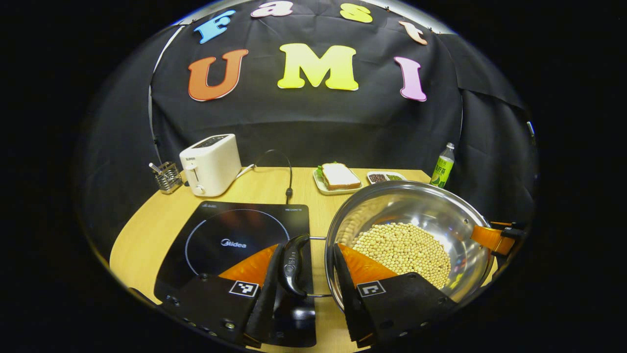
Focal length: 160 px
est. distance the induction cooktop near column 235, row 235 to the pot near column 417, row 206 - 32.9 cm
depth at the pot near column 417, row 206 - 22.6 cm
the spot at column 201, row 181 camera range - 36.9 cm
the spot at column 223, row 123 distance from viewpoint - 61.9 cm
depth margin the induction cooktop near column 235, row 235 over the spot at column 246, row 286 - 18.0 cm
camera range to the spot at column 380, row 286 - 6.0 cm
